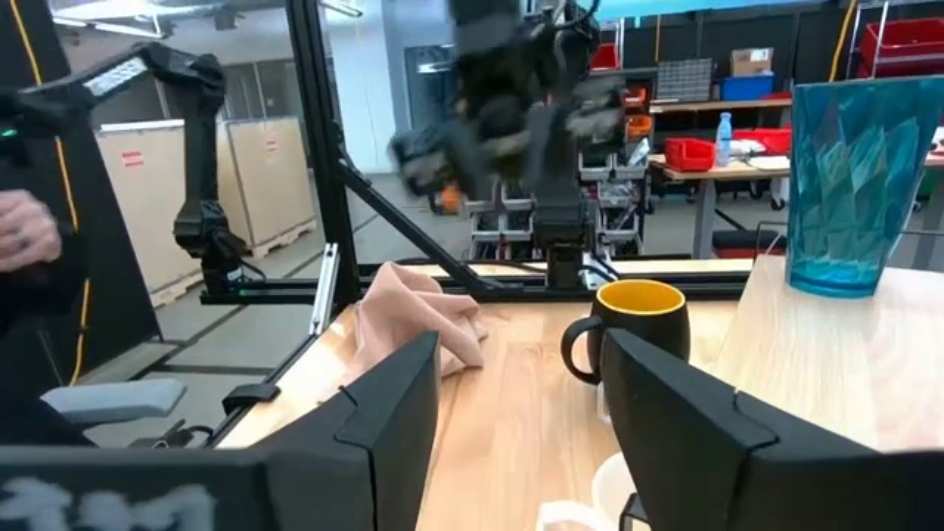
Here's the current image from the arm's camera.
What horizontal-and-vertical displacement aligns the gripper with the teal tumbler near column 866, row 120?
254 mm right and 37 mm up.
What is the depth value of the black mug near column 637, row 304?
Maybe 495 mm.
With respect to the gripper, is the handle near column 587, row 323 located on the left or on the right?
Right, as far as I can tell.
Give the lateral move that would center the gripper on the black mug near column 637, row 304.
Estimate: 158 mm right.
What forward distance along the approach axis separates the fingertips from the handle near column 587, row 323?
330 mm more.
How far ahead along the tool axis is the teal tumbler near column 866, row 120 from the TCP?
240 mm or so.
